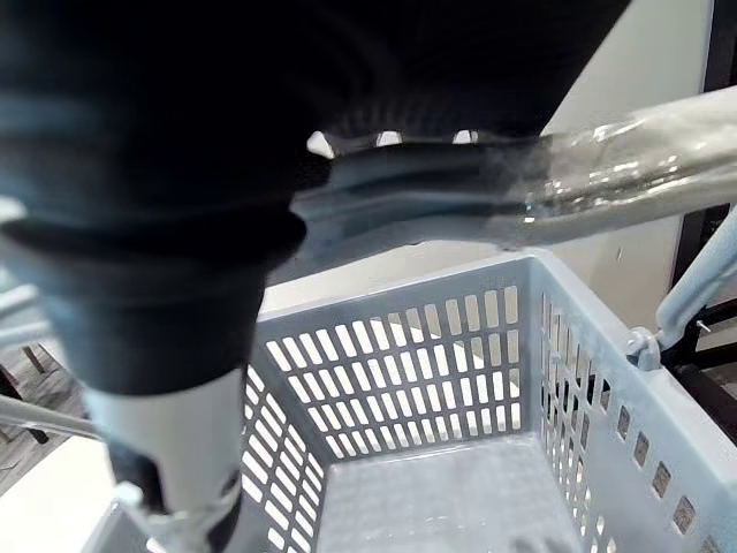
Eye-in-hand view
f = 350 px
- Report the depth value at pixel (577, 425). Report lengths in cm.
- 22.8 cm
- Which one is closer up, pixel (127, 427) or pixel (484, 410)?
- pixel (127, 427)
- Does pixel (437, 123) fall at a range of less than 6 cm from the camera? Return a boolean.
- false
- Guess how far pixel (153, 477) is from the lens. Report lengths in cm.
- 6.7 cm
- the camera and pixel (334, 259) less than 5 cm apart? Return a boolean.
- false
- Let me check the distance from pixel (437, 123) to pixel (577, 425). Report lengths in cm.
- 23.5 cm
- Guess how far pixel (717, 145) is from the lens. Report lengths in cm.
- 6.7 cm
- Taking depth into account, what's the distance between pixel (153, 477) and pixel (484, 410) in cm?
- 33.1 cm
